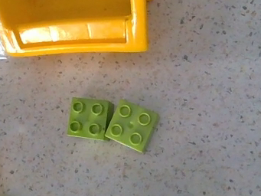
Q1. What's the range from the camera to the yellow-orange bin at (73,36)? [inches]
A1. 9.1 in

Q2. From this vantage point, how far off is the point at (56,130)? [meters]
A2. 0.259 m

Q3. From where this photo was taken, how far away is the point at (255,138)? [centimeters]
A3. 23.2 cm

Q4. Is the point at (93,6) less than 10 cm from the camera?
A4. no

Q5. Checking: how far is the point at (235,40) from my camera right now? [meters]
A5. 0.247 m

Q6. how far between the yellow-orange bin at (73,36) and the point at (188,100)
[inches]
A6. 4.1 in

